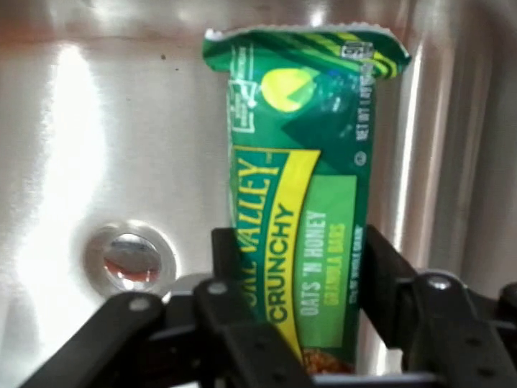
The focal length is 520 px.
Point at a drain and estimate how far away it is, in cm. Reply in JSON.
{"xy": [129, 260], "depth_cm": 36.1}
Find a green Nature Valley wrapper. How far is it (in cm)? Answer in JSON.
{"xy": [305, 70], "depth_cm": 13.5}
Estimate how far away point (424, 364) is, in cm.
10.6
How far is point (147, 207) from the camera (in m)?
0.345
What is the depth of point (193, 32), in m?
0.303
